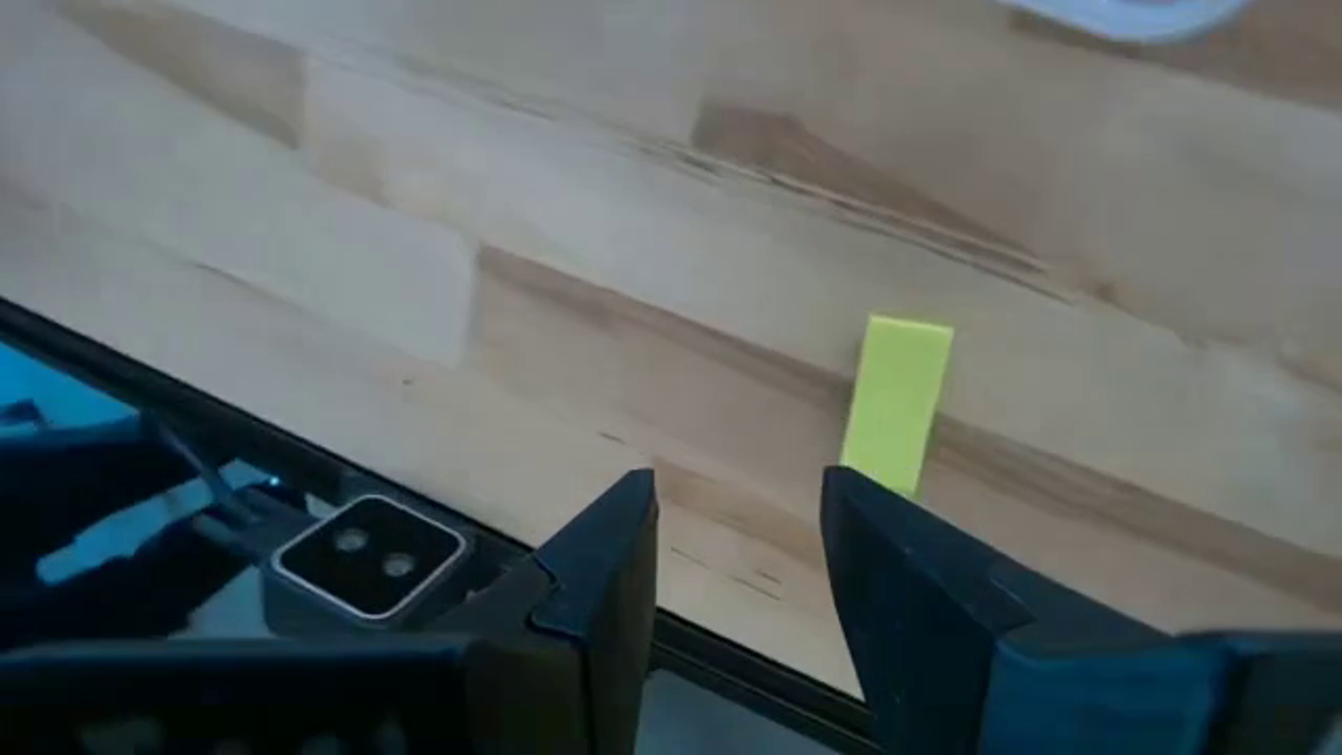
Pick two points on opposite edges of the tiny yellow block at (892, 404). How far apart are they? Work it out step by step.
Real size ≈ 2.2 cm
Edge pixels: (851, 395), (935, 414)
Size in pixels = √((935 - 851)² + (414 - 395)²) = 86 px
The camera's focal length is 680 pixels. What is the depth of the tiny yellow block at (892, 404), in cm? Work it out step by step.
Distance from the camera = focal length × real size / size in pixels = 680 × 2.2 / 86 = 17.4 cm
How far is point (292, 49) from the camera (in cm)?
19.7
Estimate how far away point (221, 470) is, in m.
0.256
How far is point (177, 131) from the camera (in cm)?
22.0
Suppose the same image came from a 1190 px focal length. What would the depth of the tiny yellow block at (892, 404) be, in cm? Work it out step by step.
Distance from the camera = focal length × real size / size in pixels = 1190 × 2.2 / 86 = 30.4 cm
